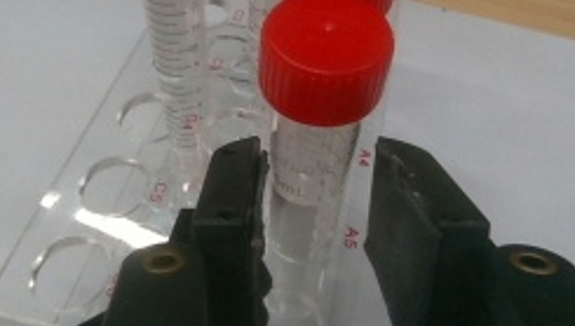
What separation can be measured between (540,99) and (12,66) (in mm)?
260

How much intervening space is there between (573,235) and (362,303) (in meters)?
0.091

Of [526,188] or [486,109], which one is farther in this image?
[486,109]

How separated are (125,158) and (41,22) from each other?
17.9cm

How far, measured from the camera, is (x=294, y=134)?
2.78 inches

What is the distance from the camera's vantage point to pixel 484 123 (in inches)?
9.45

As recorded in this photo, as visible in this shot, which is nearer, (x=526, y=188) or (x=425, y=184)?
(x=425, y=184)

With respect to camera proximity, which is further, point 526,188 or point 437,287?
point 526,188

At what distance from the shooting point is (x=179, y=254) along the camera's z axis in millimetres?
71

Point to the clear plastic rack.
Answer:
(125, 214)

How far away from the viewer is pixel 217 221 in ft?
0.244

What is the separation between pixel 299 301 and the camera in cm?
9.1

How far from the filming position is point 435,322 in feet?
0.253

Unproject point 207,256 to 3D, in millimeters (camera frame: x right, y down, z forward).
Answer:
(-12, 14, 74)

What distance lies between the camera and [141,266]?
2.74 inches

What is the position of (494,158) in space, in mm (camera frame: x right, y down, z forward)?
(91, -2, 228)

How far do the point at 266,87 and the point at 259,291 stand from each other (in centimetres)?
3.2

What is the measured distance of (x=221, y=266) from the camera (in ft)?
0.245
